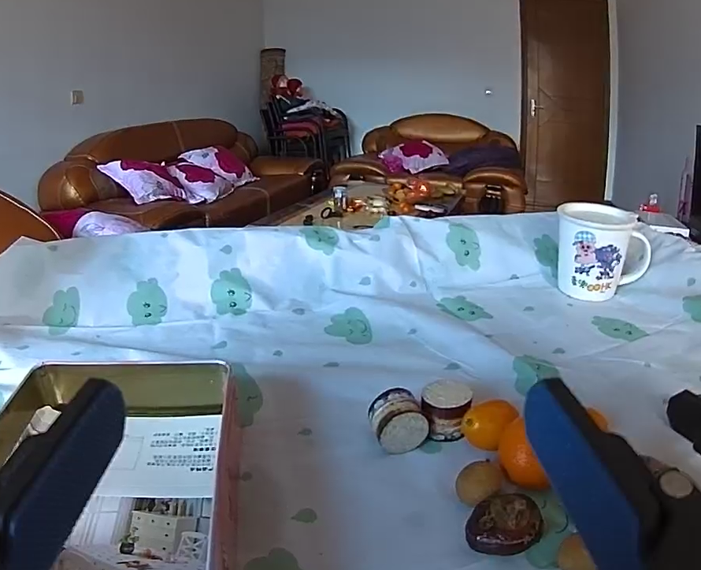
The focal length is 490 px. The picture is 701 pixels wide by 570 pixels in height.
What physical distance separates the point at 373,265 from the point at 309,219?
5.413ft

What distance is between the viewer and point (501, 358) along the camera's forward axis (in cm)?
38.9

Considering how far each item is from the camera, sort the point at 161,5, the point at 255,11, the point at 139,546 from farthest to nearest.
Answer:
the point at 255,11, the point at 161,5, the point at 139,546

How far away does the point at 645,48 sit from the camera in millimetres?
2873

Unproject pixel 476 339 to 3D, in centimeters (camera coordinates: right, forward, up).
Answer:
(11.2, 42.1, -5.0)

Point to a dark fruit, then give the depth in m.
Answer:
[502,522], 0.214 m

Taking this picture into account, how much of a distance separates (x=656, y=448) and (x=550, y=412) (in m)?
0.258

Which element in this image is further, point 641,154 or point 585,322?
point 641,154

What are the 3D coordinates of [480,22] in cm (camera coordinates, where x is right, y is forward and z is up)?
(125.7, 393.0, 242.9)

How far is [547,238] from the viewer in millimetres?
607

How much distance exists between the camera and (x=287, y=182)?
338.1 cm

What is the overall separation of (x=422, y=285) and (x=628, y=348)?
0.801 ft

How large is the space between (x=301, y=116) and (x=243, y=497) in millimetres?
4307

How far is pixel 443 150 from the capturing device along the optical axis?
3.812m

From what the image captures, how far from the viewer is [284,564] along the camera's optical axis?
21.3cm

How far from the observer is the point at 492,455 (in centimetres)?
29.2

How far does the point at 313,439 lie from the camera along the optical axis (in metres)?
0.312

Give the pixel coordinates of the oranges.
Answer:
(521,455)

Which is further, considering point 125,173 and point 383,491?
point 125,173
